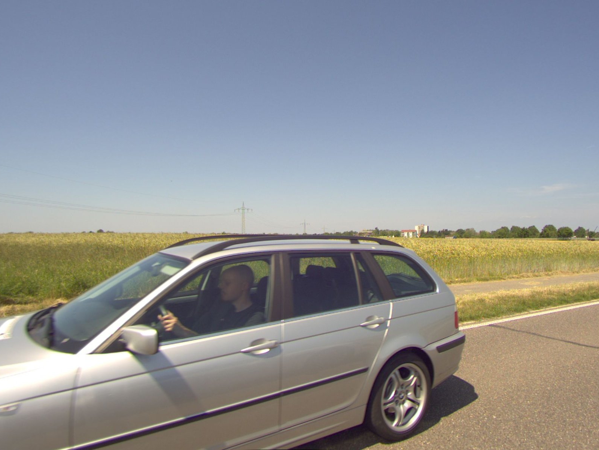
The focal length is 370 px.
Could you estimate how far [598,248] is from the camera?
81.8 feet

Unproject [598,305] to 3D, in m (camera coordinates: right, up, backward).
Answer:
(6.31, -1.62, -7.79)

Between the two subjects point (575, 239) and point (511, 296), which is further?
point (575, 239)

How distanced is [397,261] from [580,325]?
15.6ft

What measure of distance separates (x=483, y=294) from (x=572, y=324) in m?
4.21

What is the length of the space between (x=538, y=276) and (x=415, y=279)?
16.3 meters

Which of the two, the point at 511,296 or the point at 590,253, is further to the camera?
the point at 590,253

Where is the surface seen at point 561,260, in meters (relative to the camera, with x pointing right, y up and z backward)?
(15.59, -2.01, -21.91)

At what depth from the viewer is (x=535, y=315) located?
3.87 meters

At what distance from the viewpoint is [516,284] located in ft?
12.4

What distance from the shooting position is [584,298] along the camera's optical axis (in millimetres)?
8501

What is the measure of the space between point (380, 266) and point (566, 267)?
22.2 meters

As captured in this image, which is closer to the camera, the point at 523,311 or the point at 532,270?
the point at 523,311

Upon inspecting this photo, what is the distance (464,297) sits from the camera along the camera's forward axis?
3195mm

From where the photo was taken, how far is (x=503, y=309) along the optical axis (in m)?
3.52

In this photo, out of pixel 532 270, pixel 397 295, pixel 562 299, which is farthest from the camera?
pixel 532 270

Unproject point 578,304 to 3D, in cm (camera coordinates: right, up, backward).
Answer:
(602, -164, -795)

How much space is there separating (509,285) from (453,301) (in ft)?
3.37

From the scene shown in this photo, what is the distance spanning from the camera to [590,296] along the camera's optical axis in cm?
899

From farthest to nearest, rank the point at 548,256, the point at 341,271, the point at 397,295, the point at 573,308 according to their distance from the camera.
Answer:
the point at 548,256 > the point at 573,308 > the point at 341,271 > the point at 397,295

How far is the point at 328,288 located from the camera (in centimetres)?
426

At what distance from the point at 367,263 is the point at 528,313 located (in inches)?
80.1

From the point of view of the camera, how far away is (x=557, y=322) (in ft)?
20.7
